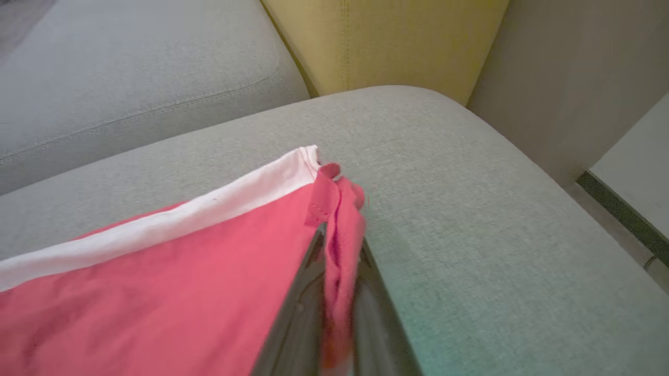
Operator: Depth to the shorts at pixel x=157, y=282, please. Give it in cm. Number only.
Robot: 14.6
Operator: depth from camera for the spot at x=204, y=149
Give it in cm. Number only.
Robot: 24.1
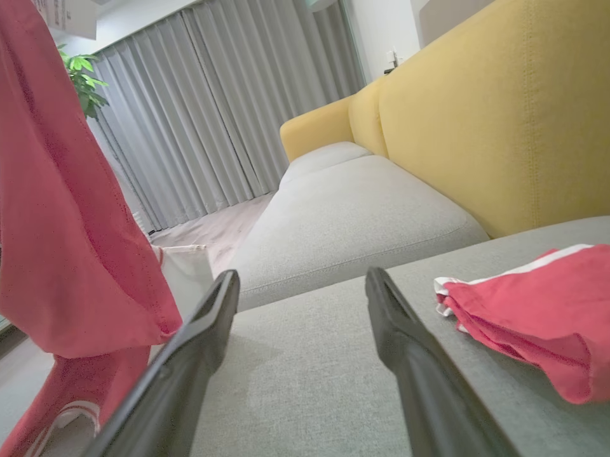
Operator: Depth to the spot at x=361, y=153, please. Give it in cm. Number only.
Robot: 172.6
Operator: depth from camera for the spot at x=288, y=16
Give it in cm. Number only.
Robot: 322.1
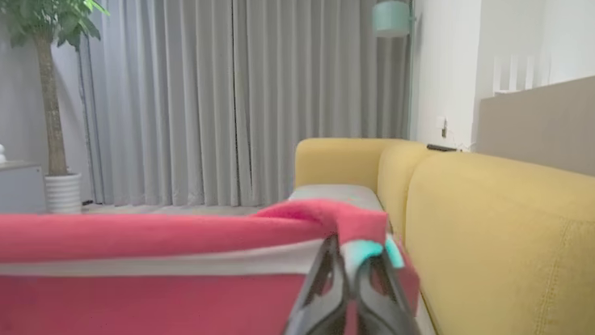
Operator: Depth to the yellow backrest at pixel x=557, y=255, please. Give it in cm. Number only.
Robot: 46.8
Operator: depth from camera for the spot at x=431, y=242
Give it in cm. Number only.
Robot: 104.7
